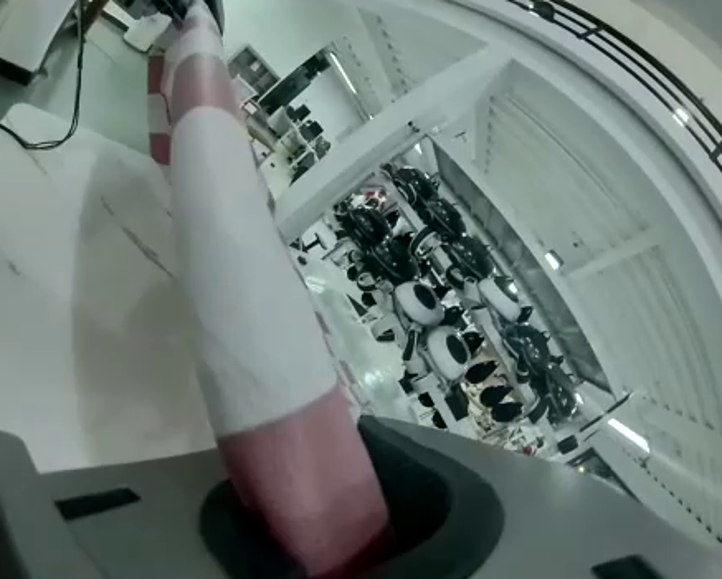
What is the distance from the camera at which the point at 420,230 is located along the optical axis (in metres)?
1.339

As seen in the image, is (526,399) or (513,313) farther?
(513,313)

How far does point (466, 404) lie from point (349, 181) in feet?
5.077

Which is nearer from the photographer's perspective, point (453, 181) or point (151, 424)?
point (151, 424)

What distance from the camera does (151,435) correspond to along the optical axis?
19.1 cm

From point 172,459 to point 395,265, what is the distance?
141.7cm

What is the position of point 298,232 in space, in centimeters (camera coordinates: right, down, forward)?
(-45.7, -41.6, 178.0)

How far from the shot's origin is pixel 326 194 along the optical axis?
1.606 m

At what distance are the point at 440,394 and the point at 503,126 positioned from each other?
8.929 feet

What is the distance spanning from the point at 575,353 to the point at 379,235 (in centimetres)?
149.0

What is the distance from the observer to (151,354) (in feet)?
0.796

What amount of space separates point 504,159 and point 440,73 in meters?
1.805

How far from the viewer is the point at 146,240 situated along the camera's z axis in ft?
1.021

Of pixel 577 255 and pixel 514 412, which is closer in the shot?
pixel 514 412

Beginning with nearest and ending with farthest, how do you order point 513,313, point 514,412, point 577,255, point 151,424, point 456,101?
point 151,424 < point 513,313 < point 456,101 < point 514,412 < point 577,255

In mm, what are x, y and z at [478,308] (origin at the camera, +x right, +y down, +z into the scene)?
(570, 91, 1152)

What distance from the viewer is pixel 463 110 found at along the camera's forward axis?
1.439 m

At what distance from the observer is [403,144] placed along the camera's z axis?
1478mm

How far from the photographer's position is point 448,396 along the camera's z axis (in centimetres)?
126.4

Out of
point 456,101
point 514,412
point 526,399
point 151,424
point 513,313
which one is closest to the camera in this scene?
point 151,424

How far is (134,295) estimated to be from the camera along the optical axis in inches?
10.19

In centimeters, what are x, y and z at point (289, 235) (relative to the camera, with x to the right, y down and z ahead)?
(-51.6, -39.1, 177.1)
